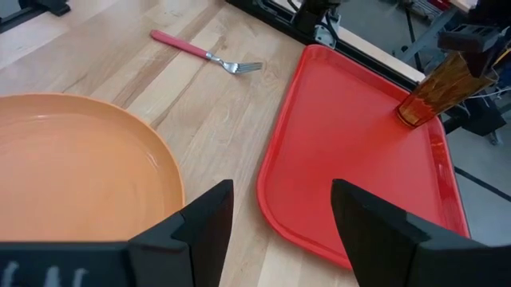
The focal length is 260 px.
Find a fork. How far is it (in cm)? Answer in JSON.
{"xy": [203, 52], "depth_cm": 43.1}
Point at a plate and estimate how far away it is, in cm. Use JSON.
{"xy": [72, 175], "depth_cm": 26.3}
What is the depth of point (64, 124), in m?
0.281
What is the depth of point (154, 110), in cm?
34.4
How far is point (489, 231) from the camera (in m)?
1.858
